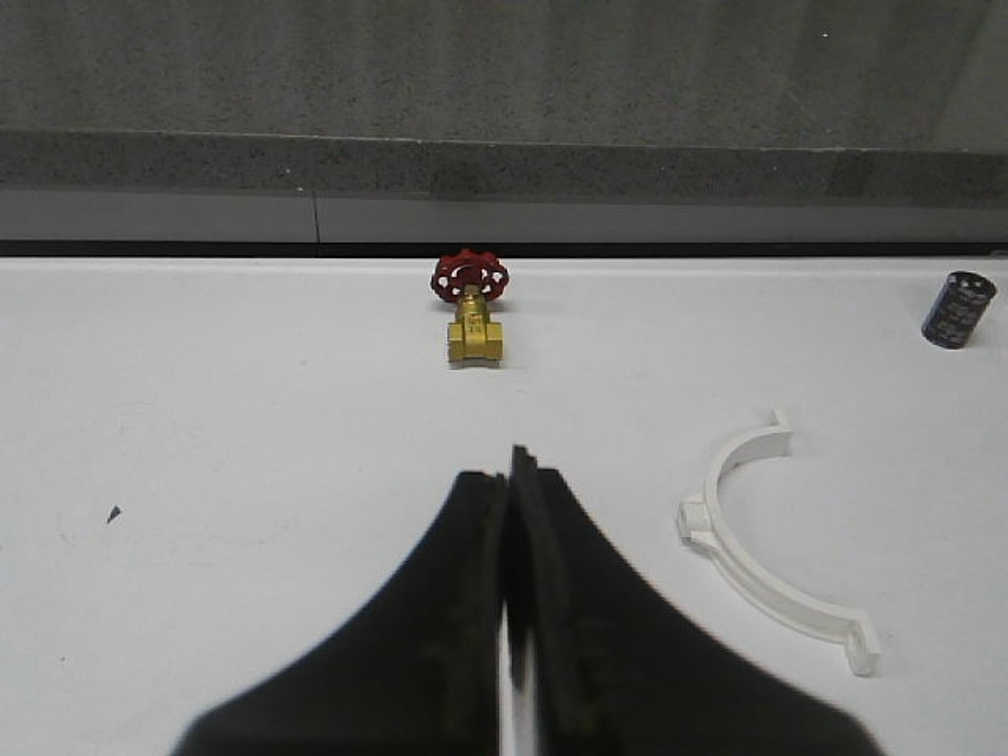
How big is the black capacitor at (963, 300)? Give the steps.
Actual size ≈ 5.2 cm
Endpoints: (940, 345), (976, 275)
Apparent size = √((976 − 940)² + (345 − 275)²) = 79 px
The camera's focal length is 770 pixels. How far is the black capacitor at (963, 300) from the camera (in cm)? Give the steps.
Depth = focal length × actual size / apparent size = 770 × 5.2 / 79 = 50.7 cm
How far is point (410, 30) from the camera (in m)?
0.679
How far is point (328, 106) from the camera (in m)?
0.545
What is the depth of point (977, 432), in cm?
47.2
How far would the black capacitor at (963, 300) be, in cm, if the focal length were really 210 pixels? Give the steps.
Depth = focal length × actual size / apparent size = 210 × 5.2 / 79 = 13.8 cm
